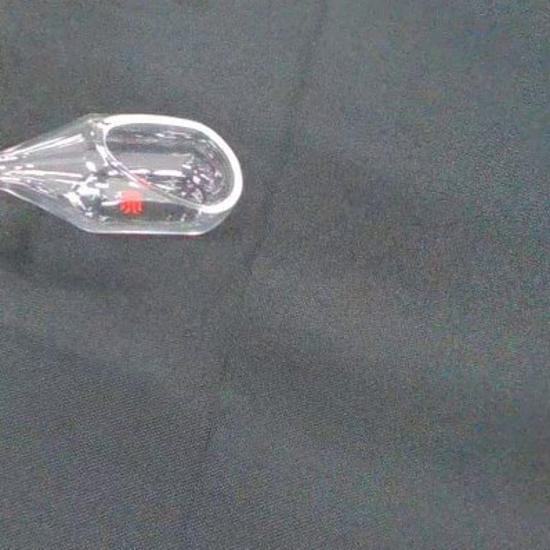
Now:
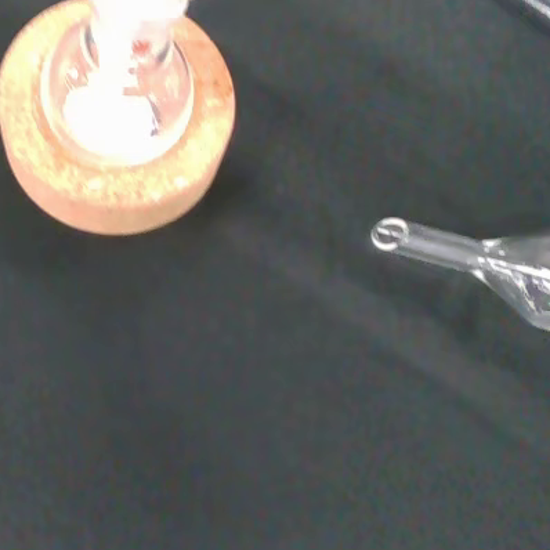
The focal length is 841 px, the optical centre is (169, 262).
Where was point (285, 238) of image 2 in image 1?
out of view
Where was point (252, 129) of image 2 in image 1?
out of view
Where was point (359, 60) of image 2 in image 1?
out of view
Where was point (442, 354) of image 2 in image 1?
out of view
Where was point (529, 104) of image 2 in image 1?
[56, 27]
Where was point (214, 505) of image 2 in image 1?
out of view
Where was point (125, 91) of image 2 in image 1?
out of view
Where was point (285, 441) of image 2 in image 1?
out of view
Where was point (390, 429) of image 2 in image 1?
out of view
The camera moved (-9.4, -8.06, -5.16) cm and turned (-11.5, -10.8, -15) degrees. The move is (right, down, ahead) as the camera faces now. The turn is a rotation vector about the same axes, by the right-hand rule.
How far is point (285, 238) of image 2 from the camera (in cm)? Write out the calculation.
Match in image 1: out of view, so can't triangulate
Depth by eye ≈ 30.2 cm
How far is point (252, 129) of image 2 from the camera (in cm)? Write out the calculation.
Match in image 1: out of view, so can't triangulate
Depth by eye ≈ 31.3 cm
